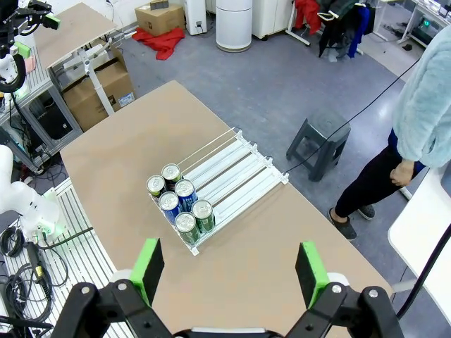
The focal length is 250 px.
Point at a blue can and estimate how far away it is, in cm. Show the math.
Position in the image: (170, 203)
Edges: (163, 193), (176, 215)
Size in pixels = √((176 - 163)² + (215 - 193)²) = 26 px
Physical size ≈ 6.5 cm
Distance = focal length × physical size / size in pixels = 250 × 6.5 / 26 = 62.5 cm
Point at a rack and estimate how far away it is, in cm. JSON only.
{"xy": [230, 177], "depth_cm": 81.8}
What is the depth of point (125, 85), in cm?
197.3
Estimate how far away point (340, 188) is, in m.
1.792
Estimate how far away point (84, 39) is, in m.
1.364
